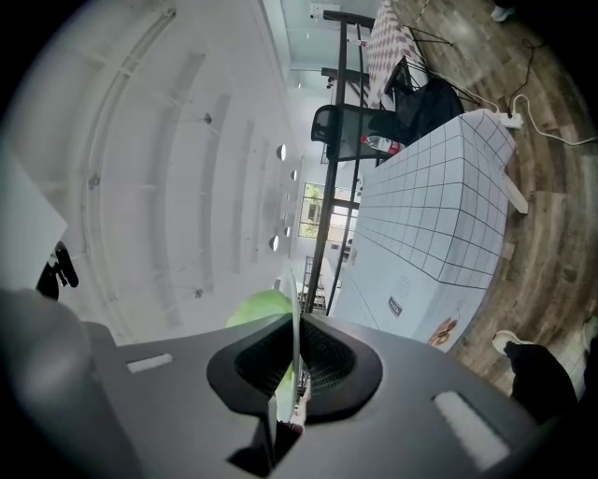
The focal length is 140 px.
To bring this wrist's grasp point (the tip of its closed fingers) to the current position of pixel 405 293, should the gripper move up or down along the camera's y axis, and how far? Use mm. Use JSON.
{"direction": "down", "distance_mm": 115}

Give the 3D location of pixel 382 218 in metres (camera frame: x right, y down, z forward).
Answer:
(0.397, -0.111, 0.622)

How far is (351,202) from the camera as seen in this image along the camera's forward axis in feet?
3.575

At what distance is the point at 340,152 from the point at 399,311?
0.961 m

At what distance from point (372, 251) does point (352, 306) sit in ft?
1.197

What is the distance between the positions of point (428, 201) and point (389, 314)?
1.345ft

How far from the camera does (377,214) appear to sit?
688 mm

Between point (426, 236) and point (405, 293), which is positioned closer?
point (426, 236)

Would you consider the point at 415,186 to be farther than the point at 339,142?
No

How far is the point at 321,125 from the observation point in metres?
0.826

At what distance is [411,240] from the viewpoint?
40.1 centimetres

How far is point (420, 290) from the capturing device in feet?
1.065

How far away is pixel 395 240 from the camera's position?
49.8cm

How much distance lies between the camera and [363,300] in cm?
68.0

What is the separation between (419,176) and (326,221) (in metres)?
0.771

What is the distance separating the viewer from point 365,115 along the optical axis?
75.2 centimetres

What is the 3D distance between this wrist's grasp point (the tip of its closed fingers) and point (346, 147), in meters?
1.052

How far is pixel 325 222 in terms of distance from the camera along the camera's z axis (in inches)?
44.00

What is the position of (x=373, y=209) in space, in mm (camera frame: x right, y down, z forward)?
(414, -183, 740)

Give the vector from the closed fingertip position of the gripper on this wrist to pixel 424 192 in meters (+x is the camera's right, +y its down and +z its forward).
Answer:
(0.400, -0.208, 0.243)

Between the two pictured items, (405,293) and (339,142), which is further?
(339,142)

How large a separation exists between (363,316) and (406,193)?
594mm

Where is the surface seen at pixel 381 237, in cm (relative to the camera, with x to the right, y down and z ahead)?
(38.2, -2.0, 61.1)

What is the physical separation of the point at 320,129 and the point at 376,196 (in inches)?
24.19

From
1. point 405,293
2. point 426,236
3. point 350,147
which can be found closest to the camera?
point 426,236

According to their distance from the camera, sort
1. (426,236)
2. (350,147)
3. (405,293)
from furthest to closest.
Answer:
(350,147) → (405,293) → (426,236)
